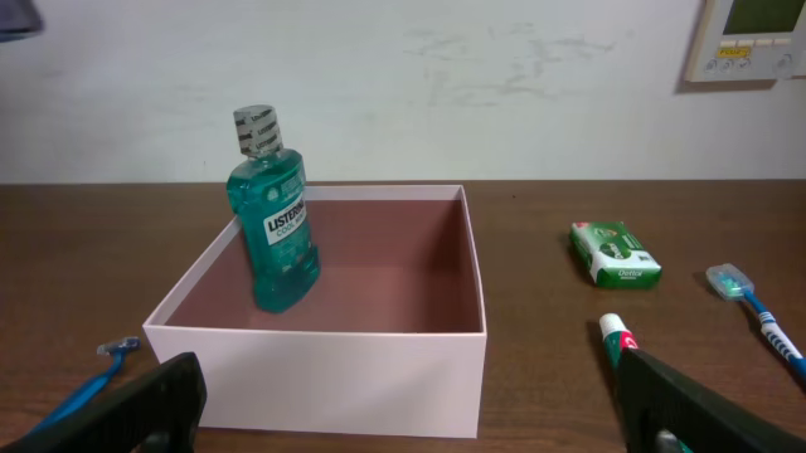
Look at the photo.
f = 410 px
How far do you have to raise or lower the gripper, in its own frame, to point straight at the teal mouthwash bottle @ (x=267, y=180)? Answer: It's 2.8 cm down in the gripper's frame.
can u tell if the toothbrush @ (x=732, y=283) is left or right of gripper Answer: I'm going with right.
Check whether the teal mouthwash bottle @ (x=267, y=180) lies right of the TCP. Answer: Nope
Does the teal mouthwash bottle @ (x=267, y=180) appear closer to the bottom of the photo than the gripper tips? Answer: Nope.
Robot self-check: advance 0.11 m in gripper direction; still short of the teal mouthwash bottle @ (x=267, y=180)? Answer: Yep
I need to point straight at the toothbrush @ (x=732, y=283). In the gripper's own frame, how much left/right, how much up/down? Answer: It's 29.9 cm right and 12.9 cm down in the gripper's frame.
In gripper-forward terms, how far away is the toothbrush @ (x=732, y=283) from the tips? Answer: 24.1 cm along the approach axis.
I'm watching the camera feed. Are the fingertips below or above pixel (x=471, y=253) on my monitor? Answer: The fingertips appear below pixel (x=471, y=253) in the image.
